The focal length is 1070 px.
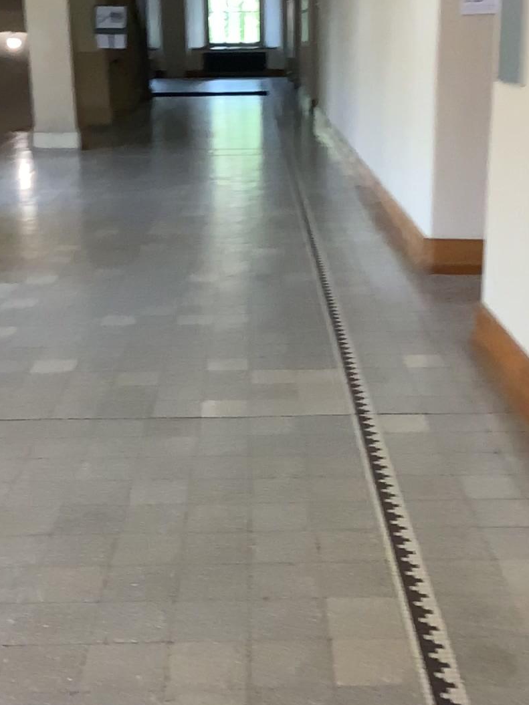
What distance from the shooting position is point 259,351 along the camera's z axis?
498cm

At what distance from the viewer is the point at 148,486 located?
141 inches

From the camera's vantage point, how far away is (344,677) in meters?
2.53

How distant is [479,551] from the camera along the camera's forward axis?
10.2 ft

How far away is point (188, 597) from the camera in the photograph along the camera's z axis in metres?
2.90

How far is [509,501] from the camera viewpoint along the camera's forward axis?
11.4ft

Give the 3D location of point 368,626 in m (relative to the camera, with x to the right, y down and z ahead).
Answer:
(0.27, 0.70, 2.74)

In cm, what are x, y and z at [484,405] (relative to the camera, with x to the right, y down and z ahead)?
(89, 22, 431)

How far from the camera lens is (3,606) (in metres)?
2.84

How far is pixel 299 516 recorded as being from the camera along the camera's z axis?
132 inches

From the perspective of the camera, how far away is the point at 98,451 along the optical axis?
3.88m
